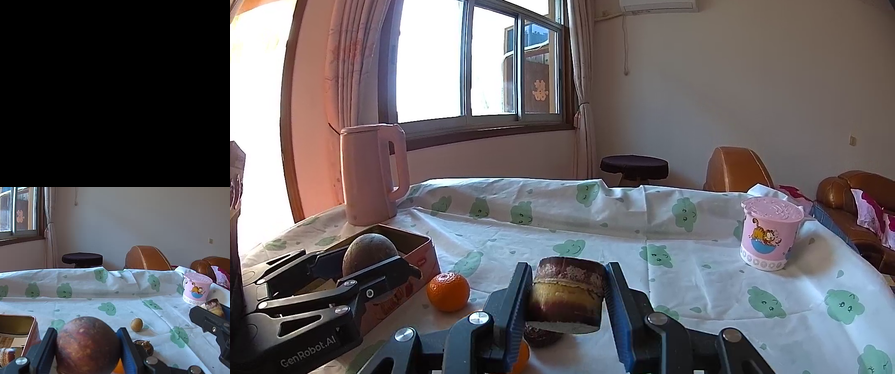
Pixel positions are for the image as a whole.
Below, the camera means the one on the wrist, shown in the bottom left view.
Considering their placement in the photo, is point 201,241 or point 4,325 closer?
point 4,325

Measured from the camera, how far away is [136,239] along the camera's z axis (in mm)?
2502

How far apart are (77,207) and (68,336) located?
104.00 inches

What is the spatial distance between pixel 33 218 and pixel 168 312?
7.535 feet

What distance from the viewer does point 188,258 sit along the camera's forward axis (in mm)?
2575

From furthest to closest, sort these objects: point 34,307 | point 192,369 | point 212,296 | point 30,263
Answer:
point 30,263 > point 212,296 > point 34,307 > point 192,369

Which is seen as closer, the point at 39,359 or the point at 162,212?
the point at 39,359

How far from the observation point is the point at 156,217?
2.397m

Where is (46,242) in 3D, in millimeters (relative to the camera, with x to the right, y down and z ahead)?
(-1032, -616, 2160)

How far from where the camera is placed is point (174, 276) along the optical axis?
55.0 centimetres

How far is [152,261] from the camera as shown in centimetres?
140.4

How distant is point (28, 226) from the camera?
1.904m

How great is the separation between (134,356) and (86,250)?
8.395 feet

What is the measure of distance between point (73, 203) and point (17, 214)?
3.344 feet

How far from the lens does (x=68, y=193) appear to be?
2.252 m

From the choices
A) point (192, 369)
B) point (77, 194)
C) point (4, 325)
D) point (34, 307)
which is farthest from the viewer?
point (77, 194)

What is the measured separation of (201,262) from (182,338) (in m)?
2.471

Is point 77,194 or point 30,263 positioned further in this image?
point 77,194

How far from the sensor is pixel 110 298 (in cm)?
43.5

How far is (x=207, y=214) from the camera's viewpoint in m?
2.338

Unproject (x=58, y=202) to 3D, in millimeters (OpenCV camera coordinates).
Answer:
(-902, -1369, 2281)

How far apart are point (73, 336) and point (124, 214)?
2571mm

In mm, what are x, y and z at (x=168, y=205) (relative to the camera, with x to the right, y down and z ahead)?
(979, -1288, 2331)
